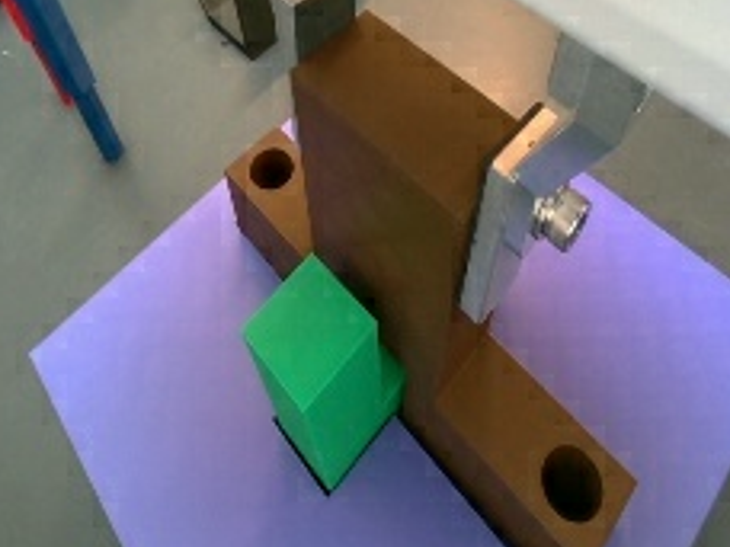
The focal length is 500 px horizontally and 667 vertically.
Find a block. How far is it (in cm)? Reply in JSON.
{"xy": [331, 385], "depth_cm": 14.7}
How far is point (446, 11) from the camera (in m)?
0.39
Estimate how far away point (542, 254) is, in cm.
22.2
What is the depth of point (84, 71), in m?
0.31
